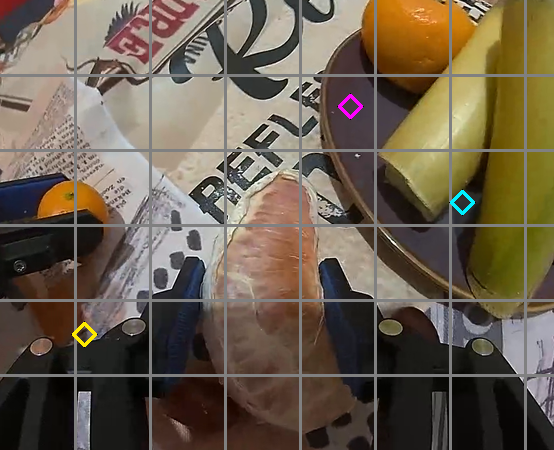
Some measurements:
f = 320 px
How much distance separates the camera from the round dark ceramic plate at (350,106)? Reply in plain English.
The camera sees the round dark ceramic plate at (350,106) at a depth of 148 mm.
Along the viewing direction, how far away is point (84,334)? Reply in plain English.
Point (84,334) lies at roughly 115 mm from the camera.
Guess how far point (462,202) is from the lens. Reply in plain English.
Point (462,202) appears at a camera distance of 131 mm.
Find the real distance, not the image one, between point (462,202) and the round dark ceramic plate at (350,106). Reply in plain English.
Going straight from point (462,202) to the round dark ceramic plate at (350,106) covers 72 mm.
